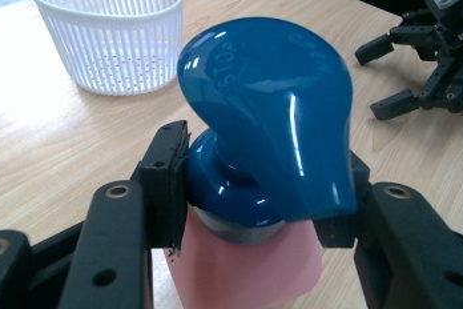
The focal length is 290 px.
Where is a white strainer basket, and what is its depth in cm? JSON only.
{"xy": [115, 27], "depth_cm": 23.5}
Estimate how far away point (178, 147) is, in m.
0.097
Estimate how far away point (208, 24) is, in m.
0.403
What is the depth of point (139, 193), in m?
0.074
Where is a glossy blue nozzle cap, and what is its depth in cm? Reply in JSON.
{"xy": [265, 79], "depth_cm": 6.3}
